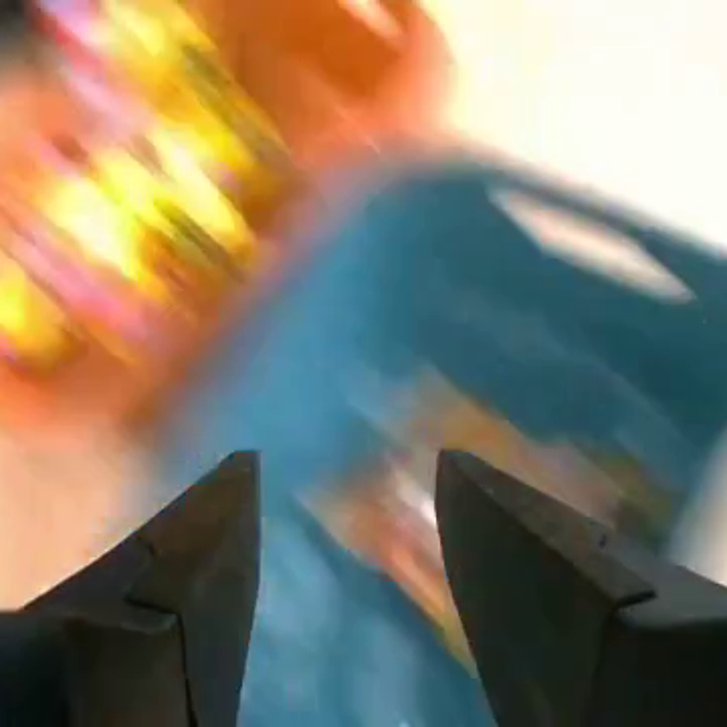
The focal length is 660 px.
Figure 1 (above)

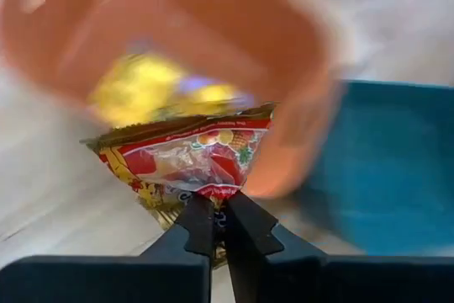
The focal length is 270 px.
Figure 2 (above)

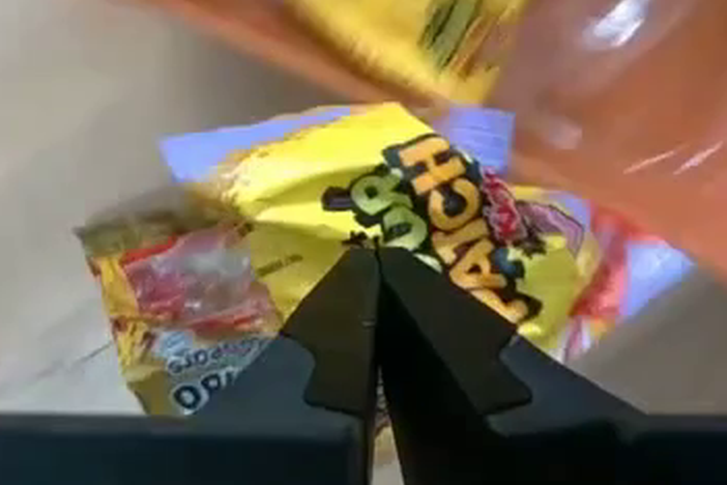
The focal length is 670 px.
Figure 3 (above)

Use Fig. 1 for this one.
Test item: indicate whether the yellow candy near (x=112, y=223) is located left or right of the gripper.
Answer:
To reach the yellow candy near (x=112, y=223), the hand has to go left.
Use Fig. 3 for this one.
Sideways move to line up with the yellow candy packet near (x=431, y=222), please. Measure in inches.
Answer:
Lining my fingers up with the yellow candy packet near (x=431, y=222) takes a sideways move of 0.4 inches right.
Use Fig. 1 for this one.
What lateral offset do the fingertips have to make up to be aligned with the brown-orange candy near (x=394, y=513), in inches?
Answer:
The left/right displacement of the brown-orange candy near (x=394, y=513) relative to the tool tip is 1.1 inches right.
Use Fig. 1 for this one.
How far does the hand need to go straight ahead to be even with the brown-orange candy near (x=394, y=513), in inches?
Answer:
Counting only the direction the gripper points, the brown-orange candy near (x=394, y=513) is ahead of the jaw tips by 4.4 inches.
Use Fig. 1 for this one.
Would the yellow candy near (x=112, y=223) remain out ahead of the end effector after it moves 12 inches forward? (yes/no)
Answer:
No.
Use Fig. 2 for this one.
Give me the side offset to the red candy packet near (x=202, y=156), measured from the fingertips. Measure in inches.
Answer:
Laterally, the red candy packet near (x=202, y=156) lies away from the gripper tips by 0.3 inches left.
